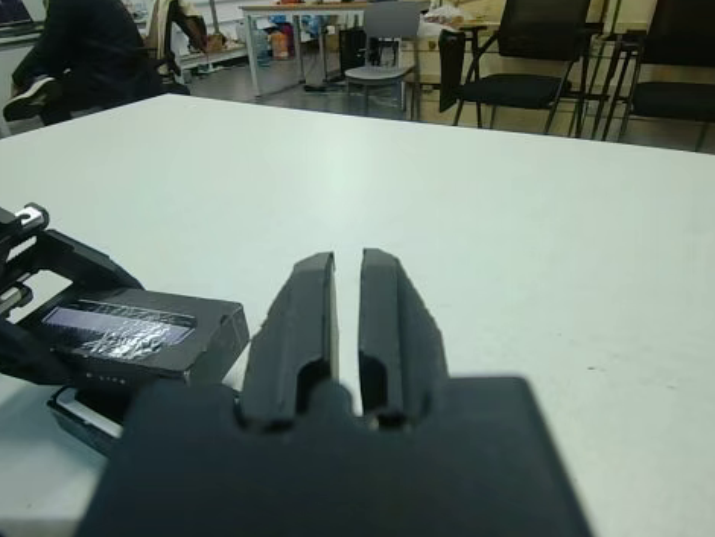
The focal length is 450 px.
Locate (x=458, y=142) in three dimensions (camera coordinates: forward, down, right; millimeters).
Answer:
(595, -164, 131)

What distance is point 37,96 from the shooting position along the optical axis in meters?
2.117

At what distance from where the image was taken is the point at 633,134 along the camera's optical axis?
2530 mm

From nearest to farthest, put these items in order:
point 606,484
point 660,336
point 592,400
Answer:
point 606,484, point 592,400, point 660,336

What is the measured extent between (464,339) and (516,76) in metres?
2.684

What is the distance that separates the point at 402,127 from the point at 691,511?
0.569m

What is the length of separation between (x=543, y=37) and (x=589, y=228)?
2544 mm

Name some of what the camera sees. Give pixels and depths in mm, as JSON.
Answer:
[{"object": "box", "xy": [87, 416], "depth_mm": 209}, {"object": "lid", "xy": [134, 335], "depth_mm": 221}, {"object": "seated person", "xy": [72, 17], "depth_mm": 1979}]

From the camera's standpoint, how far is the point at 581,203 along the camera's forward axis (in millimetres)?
430

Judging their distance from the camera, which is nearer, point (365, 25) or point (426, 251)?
point (426, 251)

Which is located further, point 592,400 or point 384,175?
point 384,175

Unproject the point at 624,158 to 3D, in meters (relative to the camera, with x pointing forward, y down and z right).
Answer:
(0.521, -0.124, 0.302)

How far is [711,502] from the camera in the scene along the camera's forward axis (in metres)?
0.189

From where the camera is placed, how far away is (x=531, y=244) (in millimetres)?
370

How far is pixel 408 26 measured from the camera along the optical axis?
2.841 metres

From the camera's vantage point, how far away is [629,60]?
2384mm

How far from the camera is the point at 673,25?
2.213 m

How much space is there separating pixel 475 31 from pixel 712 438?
9.342 ft
